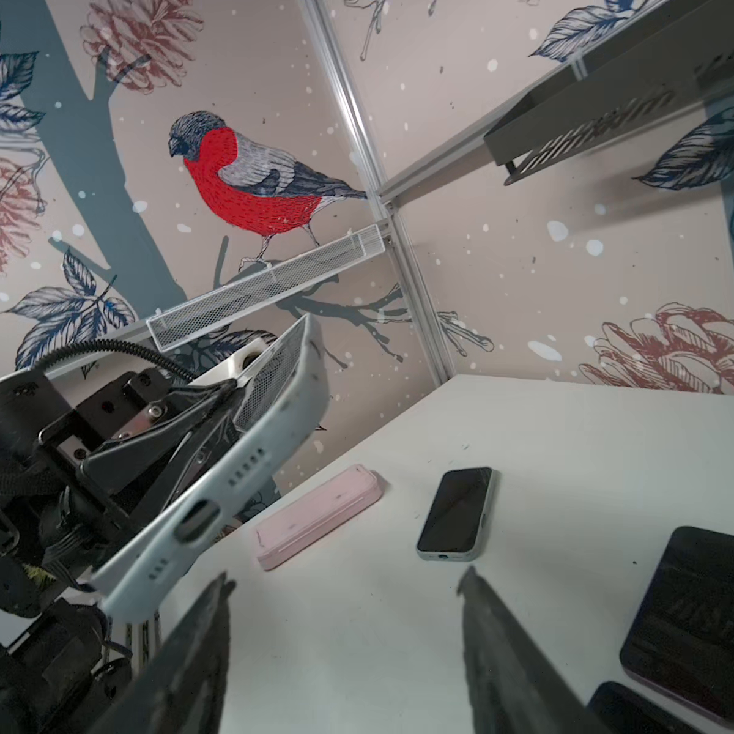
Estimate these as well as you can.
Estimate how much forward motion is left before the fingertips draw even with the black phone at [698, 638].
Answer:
Roughly 12.1 centimeters
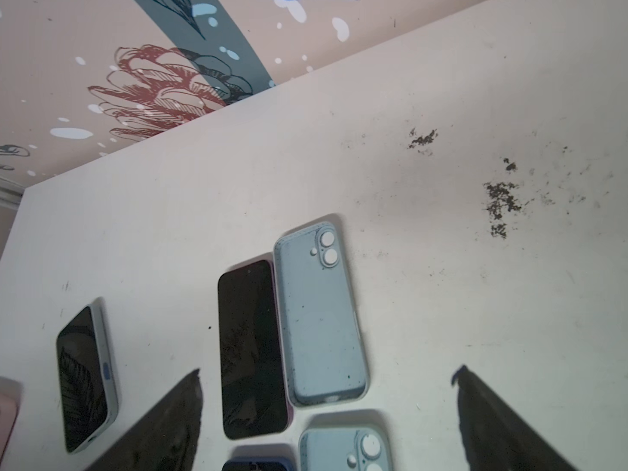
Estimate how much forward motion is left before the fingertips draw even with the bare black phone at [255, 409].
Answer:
Roughly 10.2 centimeters
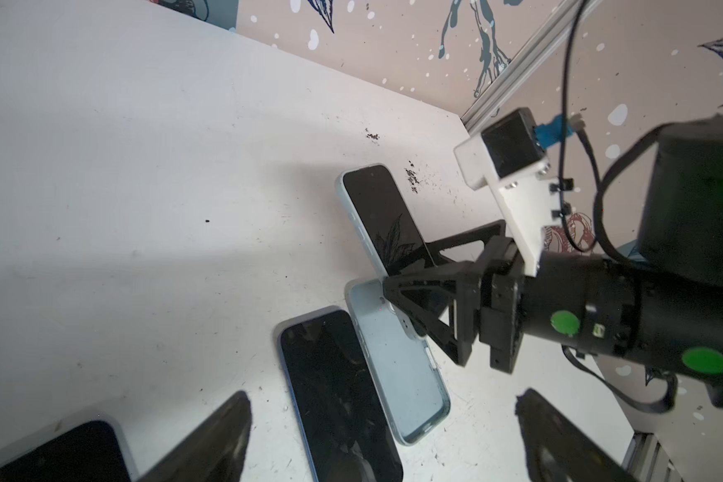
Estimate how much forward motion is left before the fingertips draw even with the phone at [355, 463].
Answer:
Roughly 6.4 centimeters
